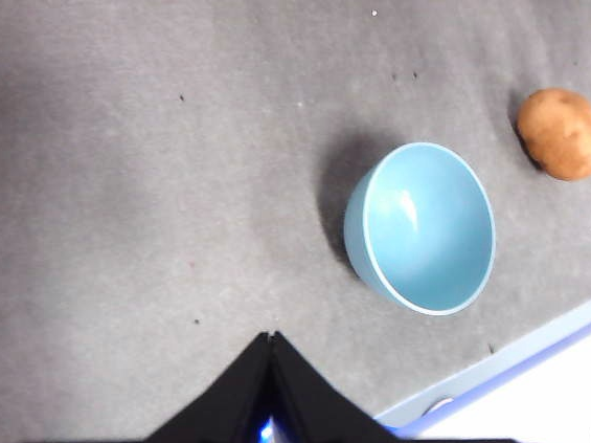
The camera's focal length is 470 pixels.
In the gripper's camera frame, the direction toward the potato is up.
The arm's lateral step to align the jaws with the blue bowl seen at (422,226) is twelve centimetres right.
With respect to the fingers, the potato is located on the right.
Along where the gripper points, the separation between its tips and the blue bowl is twenty-six centimetres.
